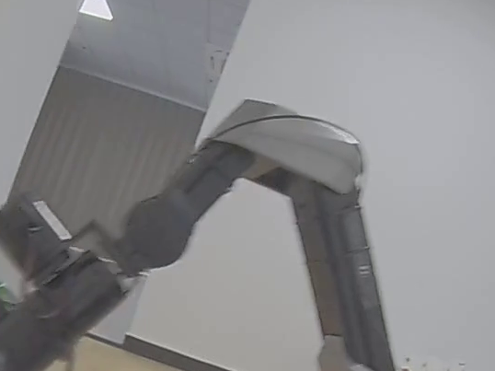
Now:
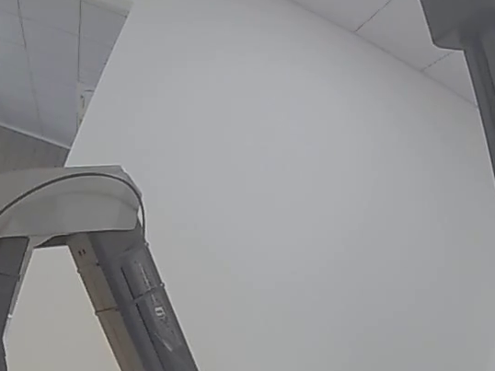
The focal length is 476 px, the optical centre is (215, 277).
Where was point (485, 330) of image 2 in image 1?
out of view
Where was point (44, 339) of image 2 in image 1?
[180, 295]
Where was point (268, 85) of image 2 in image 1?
[406, 44]
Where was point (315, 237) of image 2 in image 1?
[453, 204]
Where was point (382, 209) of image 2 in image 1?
out of view
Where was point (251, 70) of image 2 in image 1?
[389, 28]
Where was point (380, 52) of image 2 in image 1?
out of view
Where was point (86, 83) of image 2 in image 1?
[217, 43]
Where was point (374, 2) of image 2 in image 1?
out of view
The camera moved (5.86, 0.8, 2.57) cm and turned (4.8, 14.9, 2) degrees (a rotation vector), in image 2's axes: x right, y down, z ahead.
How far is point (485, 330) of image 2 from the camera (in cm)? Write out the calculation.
Same point in image 1: out of view, so can't triangulate
Depth ≈ 322.8 cm
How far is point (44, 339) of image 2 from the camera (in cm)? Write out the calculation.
Same point in image 1: (180, 295)
Lens distortion: too large to triangulate
Depth ≈ 242.5 cm
